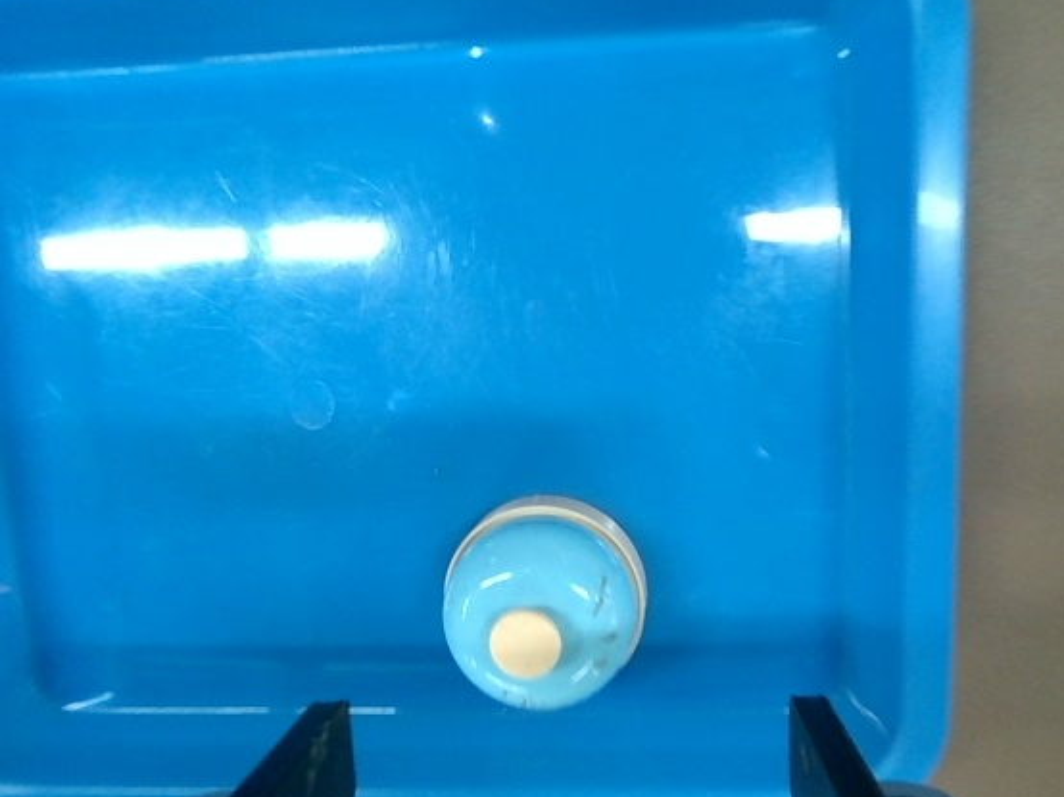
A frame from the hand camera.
**Could you tell me the width of the pale-blue round bell?**
6.1 centimetres.

**In this picture, how far from the camera is the pale-blue round bell?**
21.2 centimetres.

